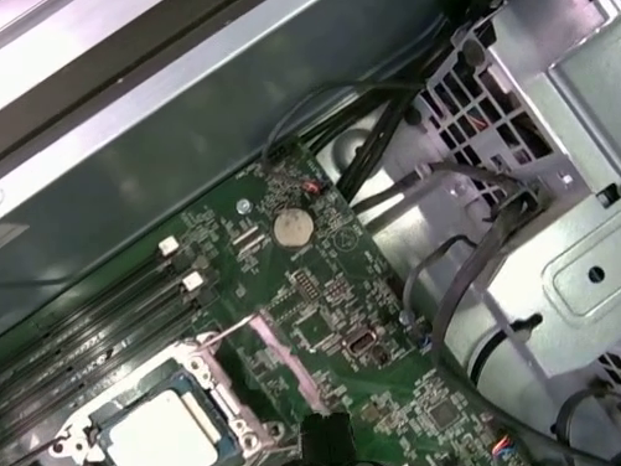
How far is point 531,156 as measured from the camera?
202mm

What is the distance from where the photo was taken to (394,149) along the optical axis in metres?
0.278

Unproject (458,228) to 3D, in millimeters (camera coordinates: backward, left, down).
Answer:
(-274, -81, -2)

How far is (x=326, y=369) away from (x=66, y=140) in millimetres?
185

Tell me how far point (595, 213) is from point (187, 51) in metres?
0.151

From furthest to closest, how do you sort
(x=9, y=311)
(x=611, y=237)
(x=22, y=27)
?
(x=22, y=27) → (x=9, y=311) → (x=611, y=237)

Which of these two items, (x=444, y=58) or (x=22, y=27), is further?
(x=22, y=27)

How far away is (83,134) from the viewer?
0.333 ft

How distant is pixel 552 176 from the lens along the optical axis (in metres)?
0.196

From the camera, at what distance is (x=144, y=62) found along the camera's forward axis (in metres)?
0.103

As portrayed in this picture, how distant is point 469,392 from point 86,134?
21.6 cm

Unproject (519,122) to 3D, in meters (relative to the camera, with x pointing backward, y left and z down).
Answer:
(-0.194, -0.082, -0.043)

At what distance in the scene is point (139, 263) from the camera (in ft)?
0.801

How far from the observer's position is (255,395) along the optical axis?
0.816ft

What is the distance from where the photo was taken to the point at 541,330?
0.573 ft

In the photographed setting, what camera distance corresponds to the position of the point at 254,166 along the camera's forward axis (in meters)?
0.254

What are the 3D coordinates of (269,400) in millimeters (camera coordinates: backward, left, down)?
(-249, 21, 86)

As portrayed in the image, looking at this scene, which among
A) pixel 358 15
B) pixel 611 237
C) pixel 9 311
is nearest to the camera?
pixel 358 15

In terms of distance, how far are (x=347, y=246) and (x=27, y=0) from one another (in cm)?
22.7

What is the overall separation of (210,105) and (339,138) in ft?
0.500

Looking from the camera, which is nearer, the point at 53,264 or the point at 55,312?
the point at 53,264

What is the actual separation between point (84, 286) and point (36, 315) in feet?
0.094

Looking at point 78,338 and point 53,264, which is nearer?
point 53,264
